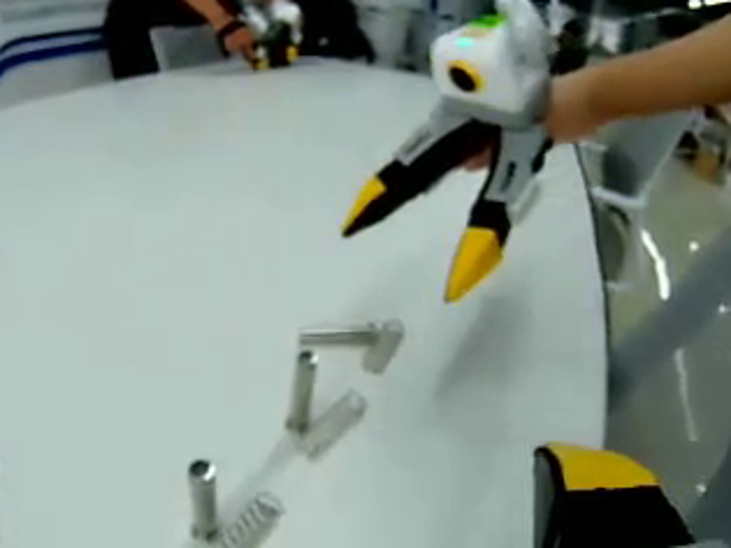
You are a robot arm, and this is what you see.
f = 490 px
**Question:** Farther one, the point at x=254, y=261 or the point at x=223, y=528? Use a full sentence.
**Answer:** In this photo, of the point at x=254, y=261 and the point at x=223, y=528, the more distant one is the point at x=254, y=261.

**Question:** Farther one, the point at x=400, y=498 or the point at x=75, y=277? Use a full sentence.
**Answer:** In this photo, of the point at x=400, y=498 and the point at x=75, y=277, the more distant one is the point at x=75, y=277.

**Question:** Farther one, the point at x=156, y=472 or the point at x=356, y=168? Use a full sentence.
**Answer:** In this photo, of the point at x=156, y=472 and the point at x=356, y=168, the more distant one is the point at x=356, y=168.

**Question:** Looking at this photo, what's the depth of the point at x=349, y=337? Use a full sentence.
**Answer:** Looking through the camera, the point at x=349, y=337 is about 37.5 cm away.

**Question:** How far off is the point at x=400, y=498 from the point at x=254, y=261? Use a full sentence.
**Answer:** A straight line from the point at x=254, y=261 to the point at x=400, y=498 would be 26.9 cm long.

